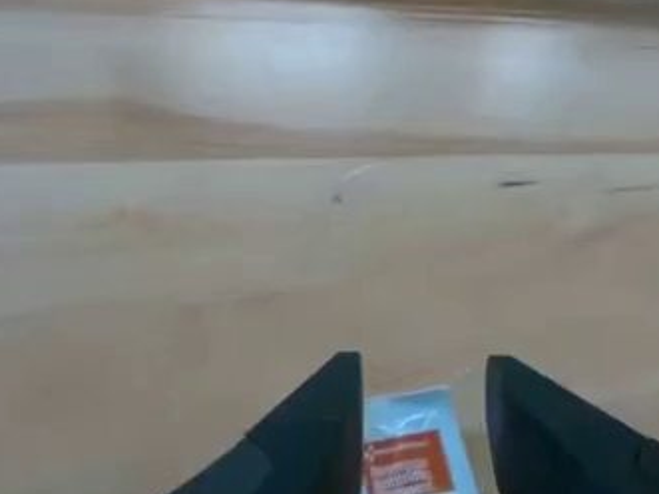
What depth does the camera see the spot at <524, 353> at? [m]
0.172 m, roughly.
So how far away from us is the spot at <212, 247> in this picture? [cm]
Maybe 16.8 cm.
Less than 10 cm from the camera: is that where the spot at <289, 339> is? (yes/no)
no
